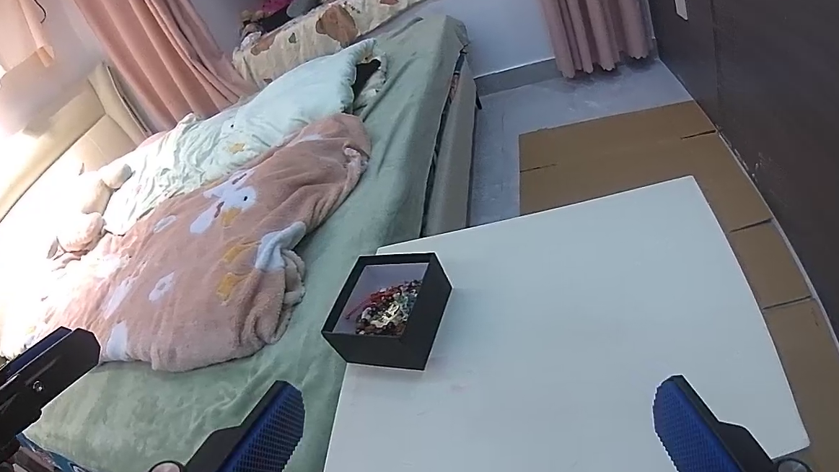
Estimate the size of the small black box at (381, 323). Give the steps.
True size ≈ 13.5 cm
Edge pixels: (368, 364), (405, 254)
Size in pixels = √((405 − 368)² + (364 − 254)²) = 116 px
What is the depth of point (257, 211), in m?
0.705
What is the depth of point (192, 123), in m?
1.365
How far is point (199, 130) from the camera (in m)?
1.286
